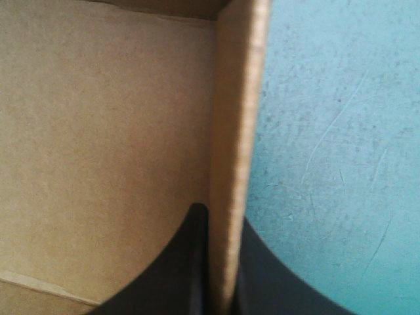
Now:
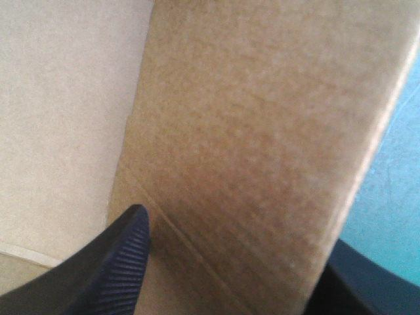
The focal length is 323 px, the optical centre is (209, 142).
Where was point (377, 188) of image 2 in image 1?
[304, 209]
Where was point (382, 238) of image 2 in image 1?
[312, 249]
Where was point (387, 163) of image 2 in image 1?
[309, 190]
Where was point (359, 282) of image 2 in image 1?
on the gripper
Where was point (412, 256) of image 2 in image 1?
[336, 264]
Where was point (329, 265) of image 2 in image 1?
on the gripper
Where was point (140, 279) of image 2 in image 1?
on the gripper
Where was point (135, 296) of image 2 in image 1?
on the gripper
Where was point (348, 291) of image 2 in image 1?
on the gripper
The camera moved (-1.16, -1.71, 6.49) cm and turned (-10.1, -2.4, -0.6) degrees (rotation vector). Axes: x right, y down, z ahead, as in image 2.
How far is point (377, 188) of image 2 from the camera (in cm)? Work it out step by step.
Same point in image 1: (304, 209)
Lens distortion: small
With the camera's turn undone = (304, 209) rotated by (10.1, 2.4, 0.6) degrees = (316, 153)
Shift in x = 316 − 377 = -61 px
Pixels from centre = 316 − 209 = 107 px
Depth = (focal length × move right − pixels from centre × move ahead) ÷ shift = (323 × (-1.16) − 107 × 6.49) ÷ (-61) = (-374.68 − 694.43) ÷ (-61) = -1069.11 ÷ (-61) = 17.5 cm
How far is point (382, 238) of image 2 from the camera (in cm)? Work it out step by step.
Same point in image 1: (312, 249)
Lens distortion: small
With the camera's turn undone = (312, 249) rotated by (10.1, 2.4, 0.6) degrees = (322, 191)
Shift in x = 322 − 382 = -60 px
Pixels from centre = 322 − 209 = 113 px
Depth = (focal length × move right − pixels from centre × move ahead) ÷ shift = (323 × (-1.16) − 113 × 6.49) ÷ (-60) = (-374.68 − 733.37) ÷ (-60) = -1108.05 ÷ (-60) = 18.5 cm
